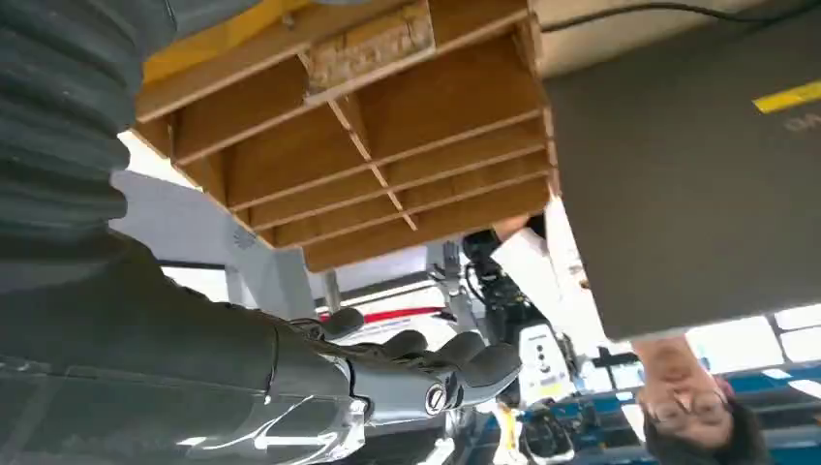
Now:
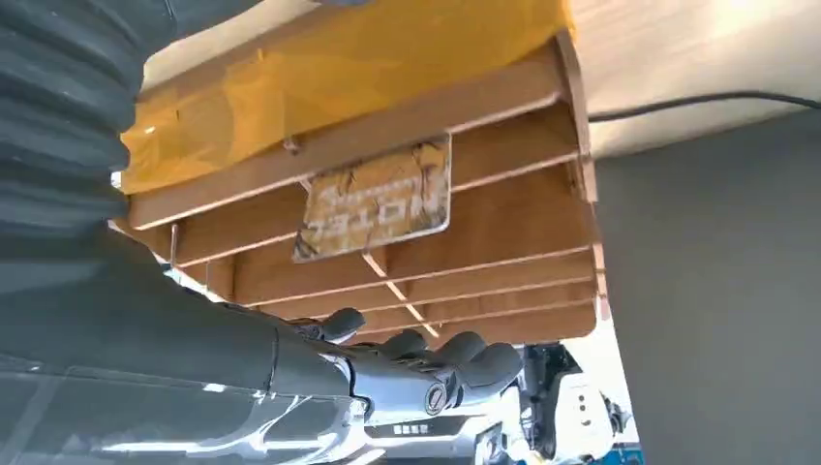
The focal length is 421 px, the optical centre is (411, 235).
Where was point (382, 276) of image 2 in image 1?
[367, 158]
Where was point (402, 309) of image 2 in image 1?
[383, 197]
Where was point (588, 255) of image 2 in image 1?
[539, 121]
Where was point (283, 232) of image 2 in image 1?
[280, 113]
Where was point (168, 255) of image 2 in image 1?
[168, 152]
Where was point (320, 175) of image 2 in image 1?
[316, 44]
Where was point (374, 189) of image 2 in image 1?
[367, 41]
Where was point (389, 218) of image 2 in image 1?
[387, 55]
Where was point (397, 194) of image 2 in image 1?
[388, 40]
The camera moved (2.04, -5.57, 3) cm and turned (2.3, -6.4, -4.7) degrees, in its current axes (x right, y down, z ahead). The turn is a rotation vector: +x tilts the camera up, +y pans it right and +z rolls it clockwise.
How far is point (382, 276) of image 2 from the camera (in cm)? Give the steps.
Match in image 1: (367, 158)
Lens distortion: small
With the camera's turn undone = (367, 158) rotated by (-2.3, 6.4, 4.7) degrees = (420, 174)
Shift in y = 174 − 276 = -102 px
Pixels from centre = 174 − 235 = -61 px
Depth = (focal length × move down − pixels from centre × move ahead) / shift = (421 × (-5.57) − (-61) × 3) / (-102) = (-2344.97 − (-183)) / (-102) = -2161.97 / (-102) = 21.2 cm
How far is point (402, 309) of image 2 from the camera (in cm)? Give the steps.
Match in image 1: (383, 197)
Lens distortion: small
With the camera's turn undone = (383, 197) rotated by (-2.3, 6.4, 4.7) degrees = (433, 214)
Shift in y = 214 − 309 = -95 px
Pixels from centre = 214 − 235 = -21 px
Depth = (focal length × move down − pixels from centre × move ahead) / shift = (421 × (-5.57) − (-21) × 3) / (-95) = (-2344.97 − (-63)) / (-95) = -2281.97 / (-95) = 24.0 cm
